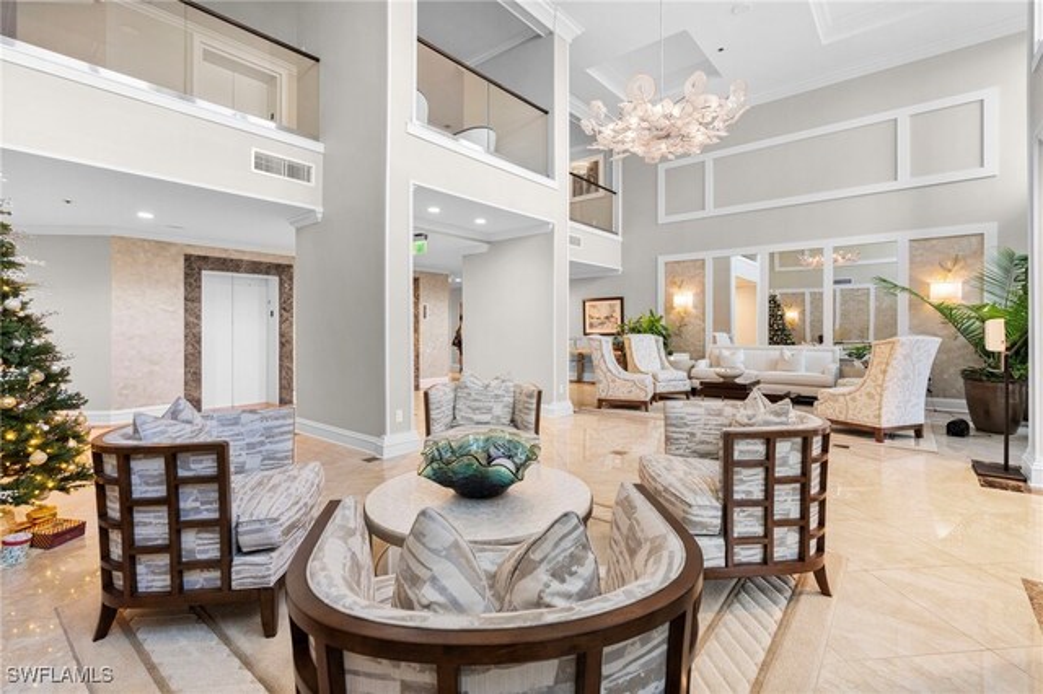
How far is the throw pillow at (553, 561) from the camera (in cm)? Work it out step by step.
Opposite edges: (492, 586), (601, 586)
Real size ≈ 19.4 cm
Apparent size = 601 − 492 = 109 px
Focal length ≈ 490 px
Distance from the camera = focal length × real size / apparent size = 490 × 19.4 / 109 = 87.2 cm
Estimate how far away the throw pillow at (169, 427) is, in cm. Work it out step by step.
Opposite edges: (132, 425), (206, 438)
Real size ≈ 30.5 cm
Apparent size = √((206 − 132)² + (438 − 425)²) = 75 px
Distance from the camera = focal length × real size / apparent size = 490 × 30.5 / 75 = 199.3 cm
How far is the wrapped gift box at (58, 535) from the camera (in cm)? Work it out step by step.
Opposite edges: (30, 545), (85, 521)
Real size ≈ 32.9 cm
Apparent size = √((85 − 30)² + (545 − 521)²) = 60 px
Distance from the camera = focal length × real size / apparent size = 490 × 32.9 / 60 = 268.7 cm
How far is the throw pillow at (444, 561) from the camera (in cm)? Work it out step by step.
Opposite edges: (433, 508), (433, 612)
Real size ≈ 18.4 cm
Apparent size = 612 − 508 = 104 px
Distance from the camera = focal length × real size / apparent size = 490 × 18.4 / 104 = 86.7 cm
